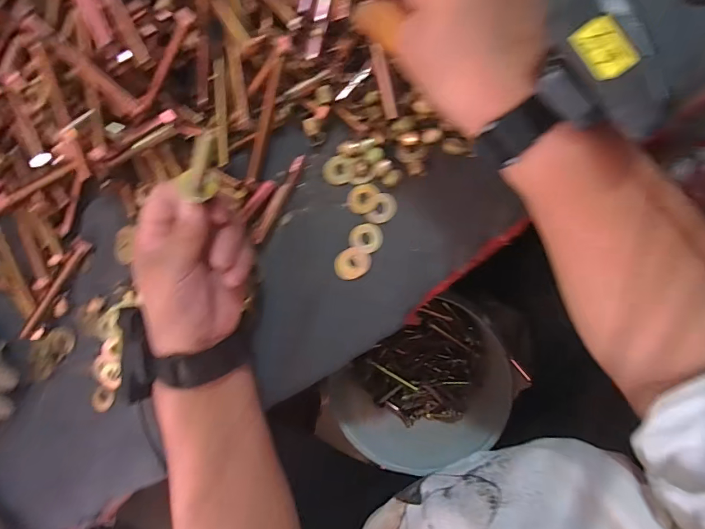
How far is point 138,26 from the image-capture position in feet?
0.938

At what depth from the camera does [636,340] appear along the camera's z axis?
274mm

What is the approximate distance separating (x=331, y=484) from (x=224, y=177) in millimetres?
453

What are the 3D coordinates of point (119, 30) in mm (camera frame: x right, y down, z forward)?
(-160, -160, 276)

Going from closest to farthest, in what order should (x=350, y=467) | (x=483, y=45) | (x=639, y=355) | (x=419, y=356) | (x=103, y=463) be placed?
1. (x=483, y=45)
2. (x=639, y=355)
3. (x=103, y=463)
4. (x=350, y=467)
5. (x=419, y=356)

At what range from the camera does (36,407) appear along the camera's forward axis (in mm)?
395

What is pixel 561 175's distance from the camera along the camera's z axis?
22.3 centimetres

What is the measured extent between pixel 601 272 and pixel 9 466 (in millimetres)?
539

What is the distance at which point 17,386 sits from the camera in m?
0.391

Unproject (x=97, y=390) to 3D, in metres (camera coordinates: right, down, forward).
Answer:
(-0.244, 0.121, 0.385)

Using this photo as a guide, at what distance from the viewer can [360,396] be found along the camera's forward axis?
673 millimetres

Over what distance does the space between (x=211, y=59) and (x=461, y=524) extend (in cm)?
38.5

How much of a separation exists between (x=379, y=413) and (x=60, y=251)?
529 mm

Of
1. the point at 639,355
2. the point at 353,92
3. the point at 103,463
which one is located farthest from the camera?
the point at 103,463

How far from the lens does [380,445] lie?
597 mm

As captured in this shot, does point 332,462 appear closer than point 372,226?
No

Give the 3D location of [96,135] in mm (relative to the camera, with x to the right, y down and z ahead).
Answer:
(-200, -100, 315)

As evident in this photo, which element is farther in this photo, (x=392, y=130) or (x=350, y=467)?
(x=350, y=467)

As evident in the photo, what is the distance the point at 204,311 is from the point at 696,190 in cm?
46.1

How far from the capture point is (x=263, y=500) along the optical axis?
31.7cm

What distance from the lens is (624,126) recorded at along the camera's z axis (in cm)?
18.7

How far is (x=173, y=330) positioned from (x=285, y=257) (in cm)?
11.4

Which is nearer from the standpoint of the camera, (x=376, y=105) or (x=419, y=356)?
(x=376, y=105)
